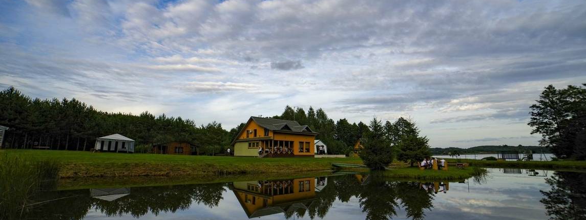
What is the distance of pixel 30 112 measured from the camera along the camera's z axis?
42969 mm

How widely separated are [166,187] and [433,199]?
13.0 m

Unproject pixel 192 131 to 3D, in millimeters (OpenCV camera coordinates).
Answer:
(-19088, 4107, 56956)

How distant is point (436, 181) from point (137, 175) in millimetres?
20692

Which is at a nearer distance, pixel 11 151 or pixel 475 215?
pixel 475 215

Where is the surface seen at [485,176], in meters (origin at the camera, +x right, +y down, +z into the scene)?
(15.14, 5.25, 23.80)

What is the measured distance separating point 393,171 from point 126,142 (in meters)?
39.9

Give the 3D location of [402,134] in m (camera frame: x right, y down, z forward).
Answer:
(23.94, 5.27, 65.75)

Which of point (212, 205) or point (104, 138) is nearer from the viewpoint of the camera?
point (212, 205)

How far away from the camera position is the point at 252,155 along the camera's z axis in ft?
141

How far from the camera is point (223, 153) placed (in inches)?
2154

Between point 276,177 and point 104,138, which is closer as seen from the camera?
point 276,177

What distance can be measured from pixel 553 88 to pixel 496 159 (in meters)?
13.8

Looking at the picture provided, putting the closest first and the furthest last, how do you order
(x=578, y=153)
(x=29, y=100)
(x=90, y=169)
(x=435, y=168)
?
(x=90, y=169) → (x=435, y=168) → (x=578, y=153) → (x=29, y=100)

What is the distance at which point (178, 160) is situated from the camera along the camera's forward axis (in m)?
25.8

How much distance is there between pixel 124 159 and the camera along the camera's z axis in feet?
78.0

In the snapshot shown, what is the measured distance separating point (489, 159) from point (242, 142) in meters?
40.1

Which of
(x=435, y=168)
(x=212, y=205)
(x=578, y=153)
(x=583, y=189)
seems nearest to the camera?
(x=212, y=205)

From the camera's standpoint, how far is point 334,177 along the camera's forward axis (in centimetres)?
2422

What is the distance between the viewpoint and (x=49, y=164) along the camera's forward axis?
14465 millimetres

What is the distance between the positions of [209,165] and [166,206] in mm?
15022

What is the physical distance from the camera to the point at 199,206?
1100cm

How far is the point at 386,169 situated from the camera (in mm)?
26460
